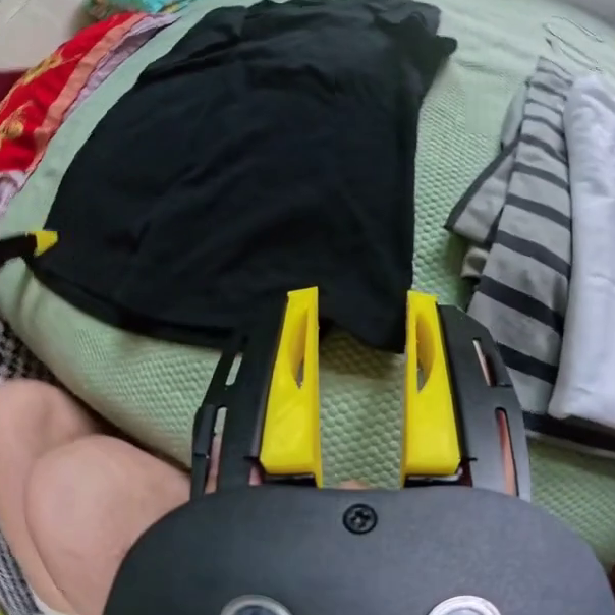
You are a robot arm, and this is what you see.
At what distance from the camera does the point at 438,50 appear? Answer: 8.3in
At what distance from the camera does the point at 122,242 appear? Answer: 9.5in
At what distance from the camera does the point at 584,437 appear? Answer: 4.1in
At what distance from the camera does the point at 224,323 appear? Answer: 7.8in
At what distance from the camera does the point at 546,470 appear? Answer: 4.6in
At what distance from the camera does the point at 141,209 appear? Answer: 9.7in
